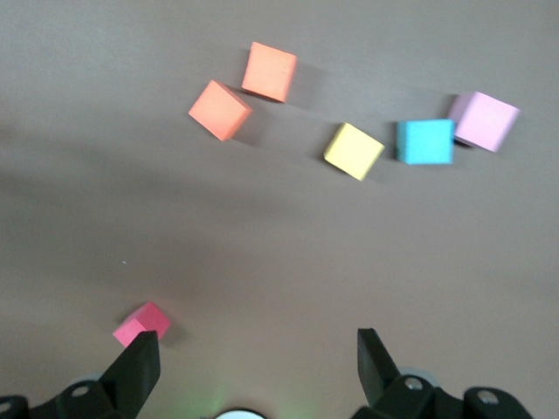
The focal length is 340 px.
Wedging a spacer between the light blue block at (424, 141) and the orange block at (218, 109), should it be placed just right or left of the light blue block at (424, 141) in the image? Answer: left
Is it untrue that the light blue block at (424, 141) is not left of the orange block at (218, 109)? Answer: no
